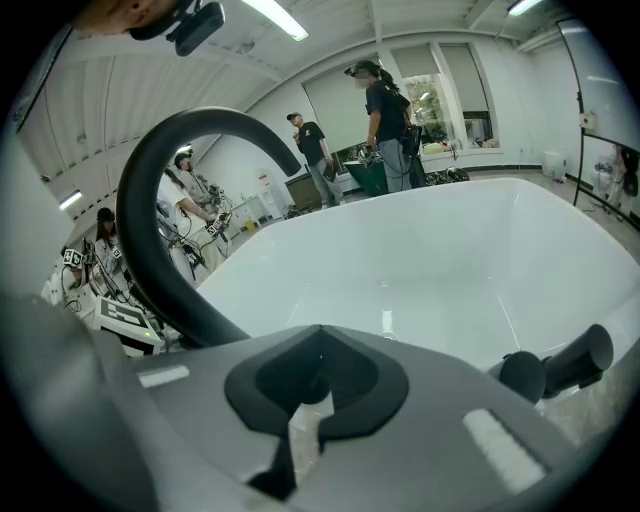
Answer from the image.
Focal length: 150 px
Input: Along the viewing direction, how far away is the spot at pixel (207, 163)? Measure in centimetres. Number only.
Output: 306.3
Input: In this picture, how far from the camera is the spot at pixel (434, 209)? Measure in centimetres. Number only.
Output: 52.7
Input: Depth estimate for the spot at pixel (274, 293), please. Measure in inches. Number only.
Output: 31.6
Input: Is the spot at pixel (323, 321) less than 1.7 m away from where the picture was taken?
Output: Yes.
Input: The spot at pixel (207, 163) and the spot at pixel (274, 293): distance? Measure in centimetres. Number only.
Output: 444.1
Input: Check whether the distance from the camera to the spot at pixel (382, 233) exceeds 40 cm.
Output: Yes.
